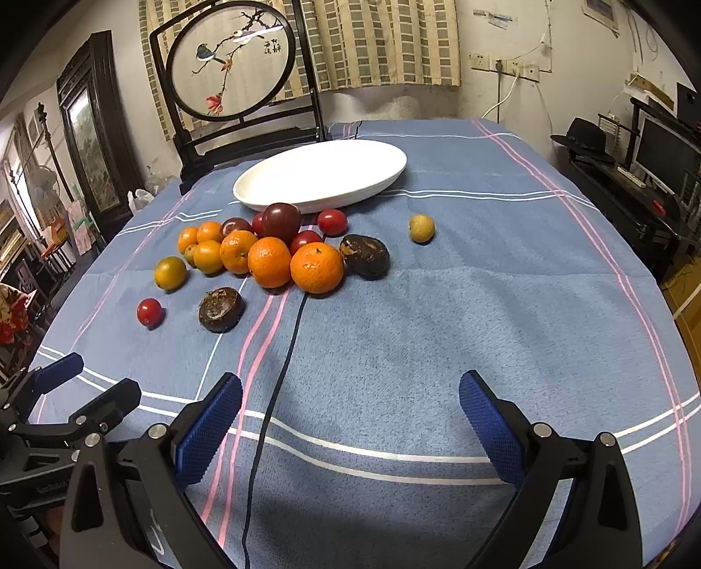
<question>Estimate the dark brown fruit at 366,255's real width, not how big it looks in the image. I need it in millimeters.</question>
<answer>45 millimeters</answer>
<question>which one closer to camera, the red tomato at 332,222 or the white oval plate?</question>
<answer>The red tomato</answer>
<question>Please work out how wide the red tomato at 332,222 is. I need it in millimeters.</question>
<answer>31 millimeters</answer>
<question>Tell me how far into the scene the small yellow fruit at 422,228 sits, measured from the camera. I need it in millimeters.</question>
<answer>241 millimeters</answer>
